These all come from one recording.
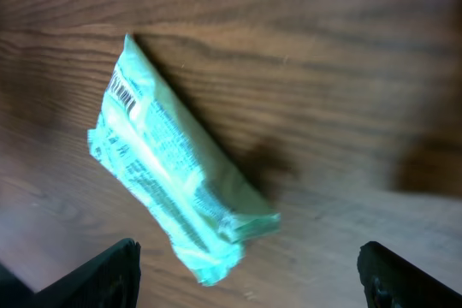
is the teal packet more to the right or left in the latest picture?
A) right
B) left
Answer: B
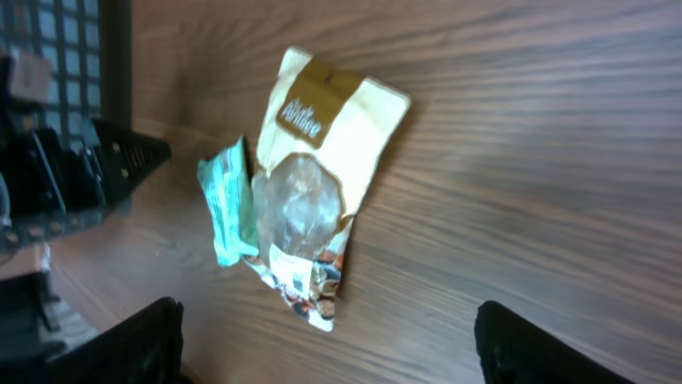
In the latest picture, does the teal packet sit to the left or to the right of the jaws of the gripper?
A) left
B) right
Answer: A
